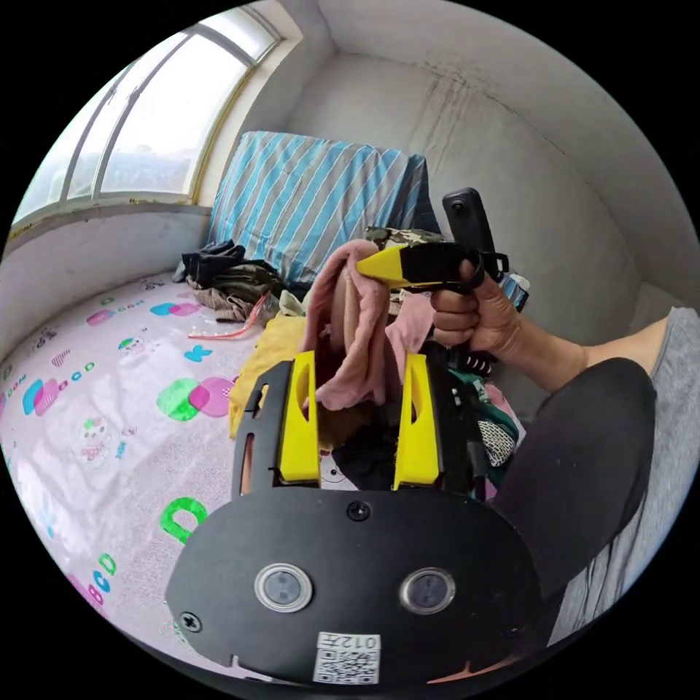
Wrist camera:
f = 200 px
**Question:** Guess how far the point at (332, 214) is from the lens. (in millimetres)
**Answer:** Approximately 987 millimetres.

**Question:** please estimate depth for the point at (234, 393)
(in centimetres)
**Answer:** The point at (234, 393) sits about 45.7 centimetres away.

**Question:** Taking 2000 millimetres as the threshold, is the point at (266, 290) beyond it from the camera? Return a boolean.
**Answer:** false

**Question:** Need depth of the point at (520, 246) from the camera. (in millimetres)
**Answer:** Its depth is about 1261 millimetres.

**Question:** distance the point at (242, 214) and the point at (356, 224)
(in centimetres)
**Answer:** Best guess: 77.7 centimetres.

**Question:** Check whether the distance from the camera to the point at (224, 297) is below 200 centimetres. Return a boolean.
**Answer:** true

